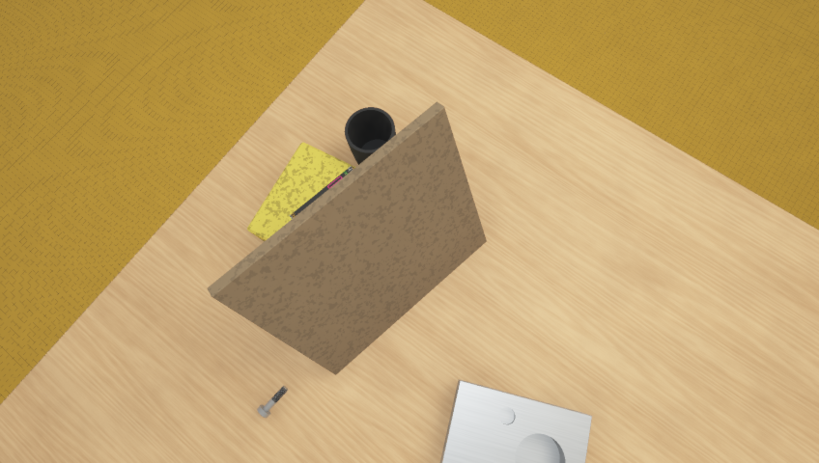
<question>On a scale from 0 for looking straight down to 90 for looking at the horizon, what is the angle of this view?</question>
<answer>16°.</answer>
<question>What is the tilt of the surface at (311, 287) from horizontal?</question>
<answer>68°.</answer>
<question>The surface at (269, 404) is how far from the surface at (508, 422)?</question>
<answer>0.192 metres.</answer>
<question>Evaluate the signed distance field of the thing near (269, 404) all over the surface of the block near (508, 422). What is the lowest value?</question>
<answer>0.134 metres.</answer>
